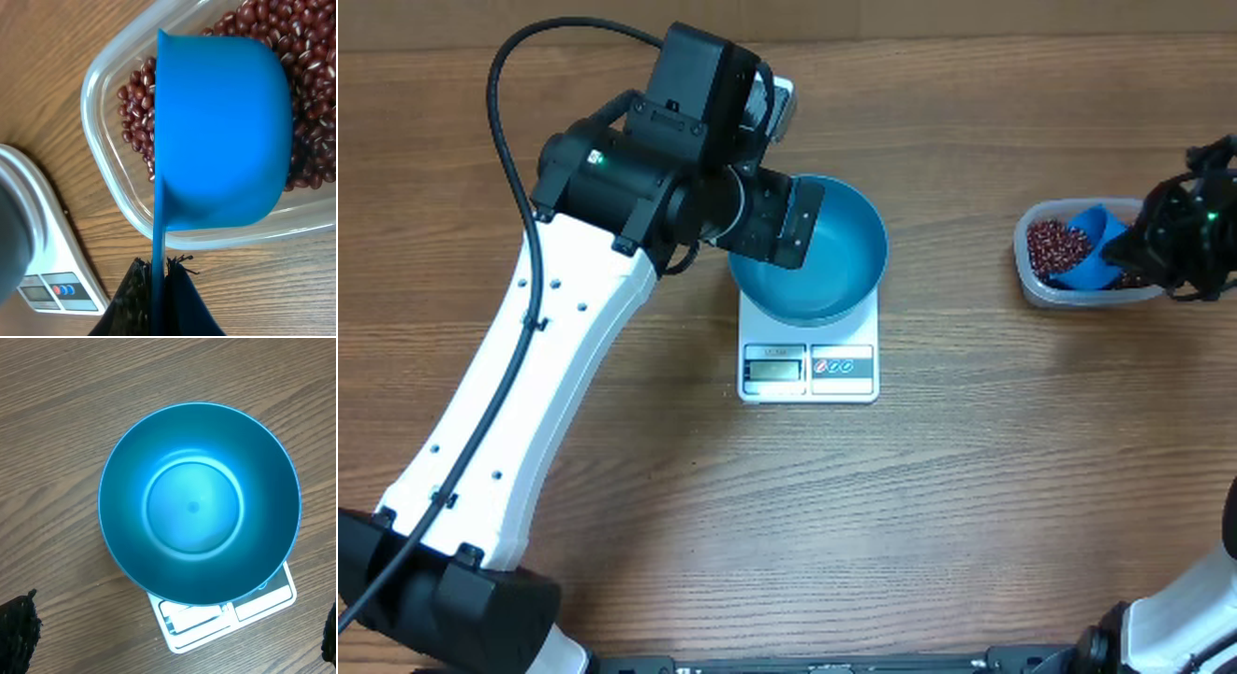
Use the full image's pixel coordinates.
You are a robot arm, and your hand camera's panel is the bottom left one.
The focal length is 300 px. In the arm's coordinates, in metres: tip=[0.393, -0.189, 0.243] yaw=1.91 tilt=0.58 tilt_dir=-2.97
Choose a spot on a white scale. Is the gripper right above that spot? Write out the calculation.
White scale: at (270, 599)
Going straight down, the gripper lands at: (163, 565)
Offset right in the image ~ 0.118 m
Offset up in the image ~ -0.041 m
Image right, in the arm's axes = (cos(yaw), sin(yaw)) = (cos(1.91), sin(1.91)) = (-0.333, 0.943)
Image up, in the arm's axes = (-sin(yaw), cos(yaw)) = (-0.943, -0.333)
Move = offset right * image right + offset up * image up = 0.118 * (-0.333, 0.943) + (-0.041) * (-0.943, -0.333) = (-0.001, 0.125) m
Target = tip + move = (0.393, -0.189) + (-0.001, 0.125) = (0.392, -0.064) m
Distance to move = sqrt((-0.001)**2 + 0.125**2) = 0.125 m
Lined up (within 0.02 m)? 0.125 >= 0.02, so no
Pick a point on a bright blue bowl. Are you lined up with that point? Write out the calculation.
Bright blue bowl: at (200, 501)
Going straight down, the gripper lands at: (163, 565)
Offset right in the image ~ 0.036 m
Offset up in the image ~ 0.063 m
Image right, in the arm's axes = (cos(yaw), sin(yaw)) = (cos(1.91), sin(1.91)) = (-0.333, 0.943)
Image up, in the arm's axes = (-sin(yaw), cos(yaw)) = (-0.943, -0.333)
Move = offset right * image right + offset up * image up = 0.036 * (-0.333, 0.943) + 0.063 * (-0.943, -0.333) = (-0.071, 0.013) m
Target = tip + move = (0.393, -0.189) + (-0.071, 0.013) = (0.322, -0.176) m
Distance to move = sqrt((-0.071)**2 + 0.013**2) = 0.072 m
Lined up (within 0.02 m)? 0.072 >= 0.02, so no
